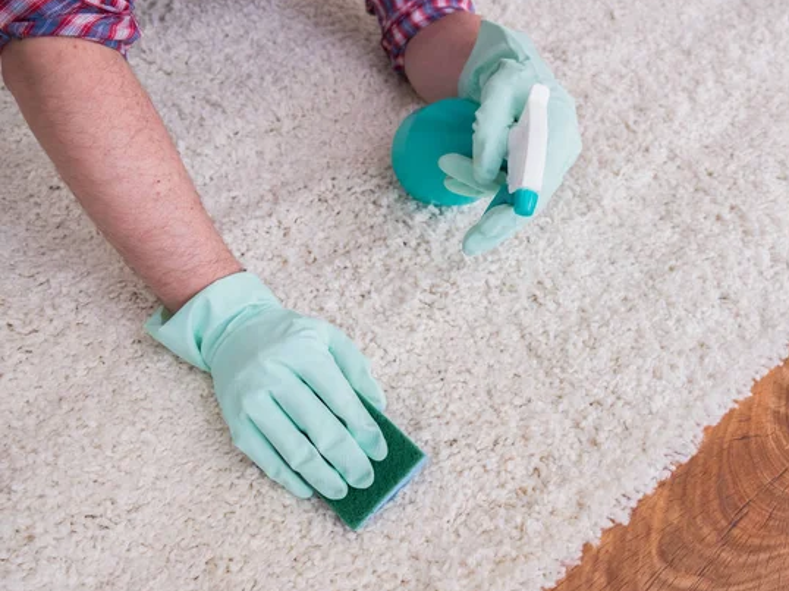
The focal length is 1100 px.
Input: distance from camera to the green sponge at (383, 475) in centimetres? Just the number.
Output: 78.2
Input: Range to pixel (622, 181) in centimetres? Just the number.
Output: 95.7
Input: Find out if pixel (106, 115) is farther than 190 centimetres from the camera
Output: No
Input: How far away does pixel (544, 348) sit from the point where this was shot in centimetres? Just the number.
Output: 85.9
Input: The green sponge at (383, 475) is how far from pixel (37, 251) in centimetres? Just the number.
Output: 33.2
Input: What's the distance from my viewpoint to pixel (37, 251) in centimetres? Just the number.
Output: 86.4
